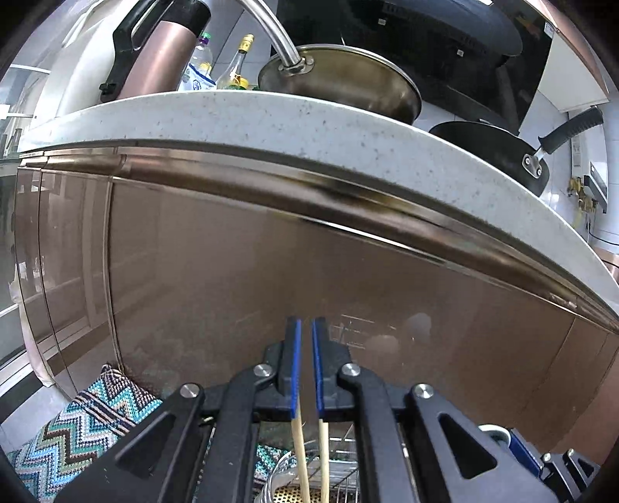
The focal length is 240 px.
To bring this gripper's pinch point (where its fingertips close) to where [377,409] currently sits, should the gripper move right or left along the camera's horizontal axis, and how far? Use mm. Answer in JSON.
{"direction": "right", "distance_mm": 21}

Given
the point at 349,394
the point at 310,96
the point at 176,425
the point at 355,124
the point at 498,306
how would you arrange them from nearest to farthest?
the point at 176,425
the point at 349,394
the point at 355,124
the point at 498,306
the point at 310,96

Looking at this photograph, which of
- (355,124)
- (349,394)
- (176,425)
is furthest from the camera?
(355,124)

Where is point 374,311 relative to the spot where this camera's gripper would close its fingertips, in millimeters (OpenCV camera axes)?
(50, 2, 34)

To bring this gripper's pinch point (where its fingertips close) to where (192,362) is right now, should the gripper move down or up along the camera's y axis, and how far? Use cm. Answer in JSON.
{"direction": "down", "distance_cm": 6.5}

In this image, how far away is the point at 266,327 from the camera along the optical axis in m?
0.177

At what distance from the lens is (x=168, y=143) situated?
14.9 cm

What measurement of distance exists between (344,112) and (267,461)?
0.337 meters

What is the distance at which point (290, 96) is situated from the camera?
0.426ft

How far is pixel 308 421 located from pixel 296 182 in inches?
8.74

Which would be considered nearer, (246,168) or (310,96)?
(246,168)

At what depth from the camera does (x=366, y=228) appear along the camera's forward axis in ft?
0.493

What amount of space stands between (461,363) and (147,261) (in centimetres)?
29.8

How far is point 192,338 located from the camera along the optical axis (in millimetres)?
190

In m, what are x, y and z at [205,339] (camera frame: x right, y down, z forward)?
(-0.089, 0.069, 0.188)

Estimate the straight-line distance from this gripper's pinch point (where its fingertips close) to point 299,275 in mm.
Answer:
41

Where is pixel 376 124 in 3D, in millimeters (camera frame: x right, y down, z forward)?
(44, -87, 129)

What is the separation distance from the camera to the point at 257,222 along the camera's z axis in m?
0.157

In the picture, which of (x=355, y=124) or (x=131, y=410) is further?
(x=131, y=410)

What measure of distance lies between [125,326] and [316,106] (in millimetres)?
282

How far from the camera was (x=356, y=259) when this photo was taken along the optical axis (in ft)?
0.513

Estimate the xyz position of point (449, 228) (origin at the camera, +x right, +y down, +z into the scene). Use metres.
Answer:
(0.100, -0.022, 0.143)

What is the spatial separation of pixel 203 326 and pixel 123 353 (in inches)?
6.13

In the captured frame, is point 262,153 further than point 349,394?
Yes

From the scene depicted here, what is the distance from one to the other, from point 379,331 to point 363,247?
66 millimetres

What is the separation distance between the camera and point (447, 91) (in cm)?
50.8

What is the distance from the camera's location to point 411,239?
0.148 meters
